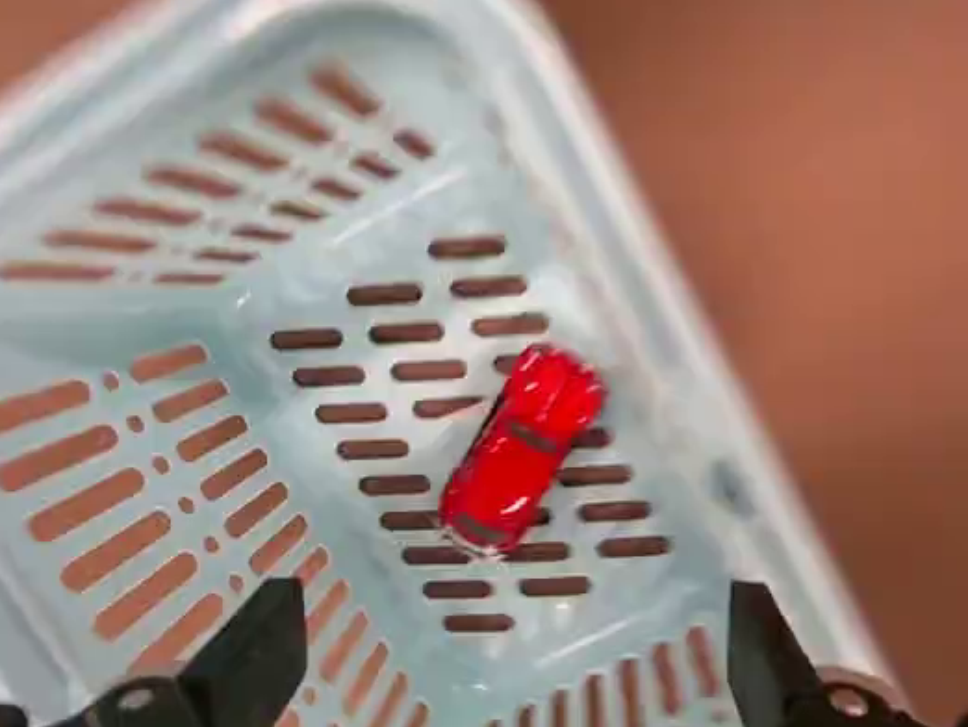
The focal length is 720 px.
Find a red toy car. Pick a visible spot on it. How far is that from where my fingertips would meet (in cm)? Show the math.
Where the fingertips would meet: at (521, 592), depth: about 15.6 cm
Red toy car: at (553, 394), depth: about 32.3 cm
Forward = object depth - fingertip depth = 32.3 - 15.6 = 16.7 cm
Right of the fingertips: about 0.6 cm
Down from the fingertips: about -3.5 cm
Straight-line distance = sqrt(forward^2 + right^2 + down^2) = sqrt(16.7^2 + 0.6^2 + (-3.5)^2) = 17.1 cm
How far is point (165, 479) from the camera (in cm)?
30.6
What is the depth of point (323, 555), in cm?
36.0
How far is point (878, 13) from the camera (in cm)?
33.2
